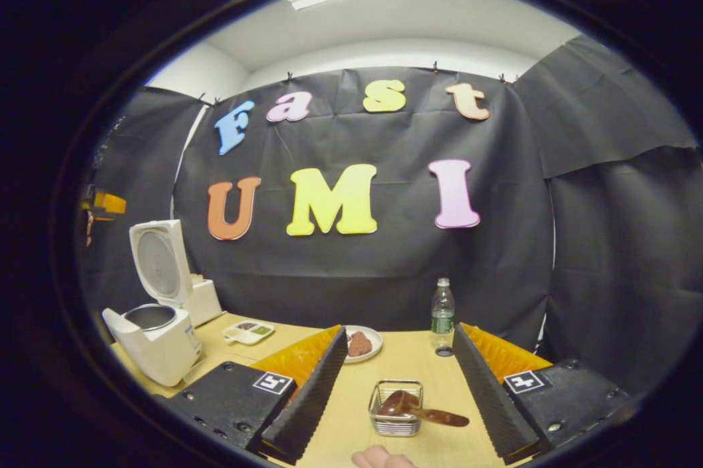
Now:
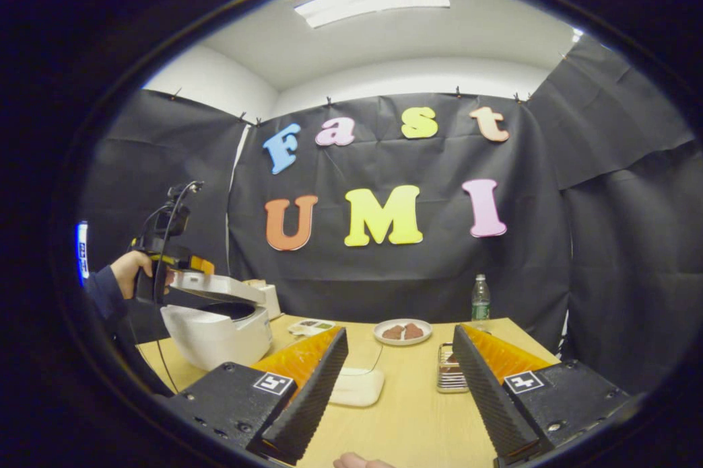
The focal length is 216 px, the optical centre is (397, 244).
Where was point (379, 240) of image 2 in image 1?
[325, 229]
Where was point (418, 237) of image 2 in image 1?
[371, 226]
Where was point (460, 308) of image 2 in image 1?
[420, 314]
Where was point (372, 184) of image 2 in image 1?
[322, 163]
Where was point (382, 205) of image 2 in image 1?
[331, 187]
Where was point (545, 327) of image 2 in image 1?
[517, 336]
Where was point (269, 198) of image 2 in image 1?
[212, 181]
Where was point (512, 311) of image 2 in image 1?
[481, 317]
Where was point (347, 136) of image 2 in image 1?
[300, 111]
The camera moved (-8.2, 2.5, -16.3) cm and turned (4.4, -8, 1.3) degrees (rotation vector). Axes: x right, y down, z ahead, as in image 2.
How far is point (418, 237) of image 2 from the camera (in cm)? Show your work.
Match in image 1: (371, 226)
Lens distortion: small
With the camera's turn undone = (371, 226) rotated by (-4.4, 8, -1.3) degrees = (401, 243)
Disparity in x = 401 − 418 = -17 px
Pixels from centre = 401 − 397 = 4 px
Depth = (focal length × move right − pixels from centre × move ahead) / disparity = (216 × (-8.2) − 4 × (-16.3)) / (-17) = (-1771.2 − (-65.2)) / (-17) = -1706 / (-17) = 100.4 cm
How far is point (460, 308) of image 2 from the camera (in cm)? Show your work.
Match in image 1: (420, 314)
Lens distortion: too large to triangulate
Depth ≈ 93.8 cm
